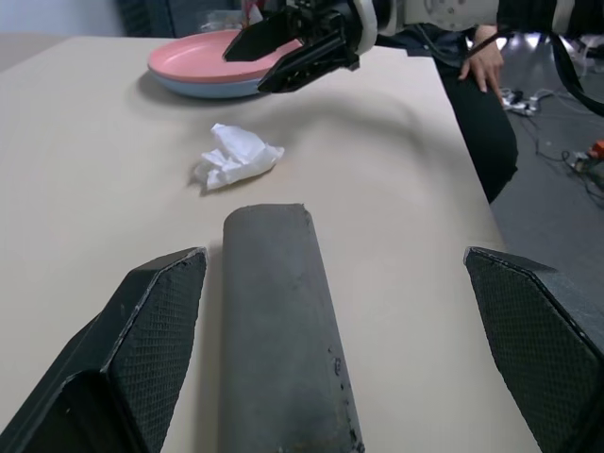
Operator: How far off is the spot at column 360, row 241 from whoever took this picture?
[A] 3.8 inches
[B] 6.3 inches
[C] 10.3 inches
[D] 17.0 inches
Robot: C
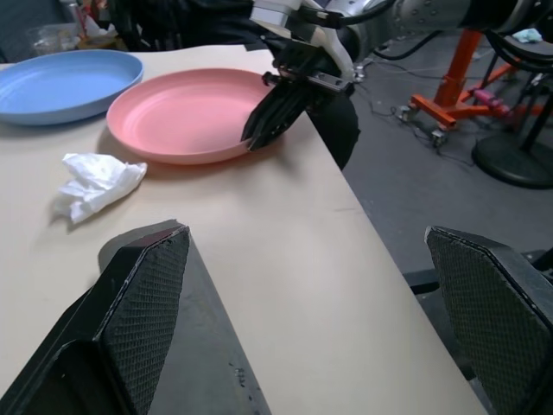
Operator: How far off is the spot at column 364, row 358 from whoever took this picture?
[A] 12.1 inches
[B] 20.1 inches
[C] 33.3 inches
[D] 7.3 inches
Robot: D
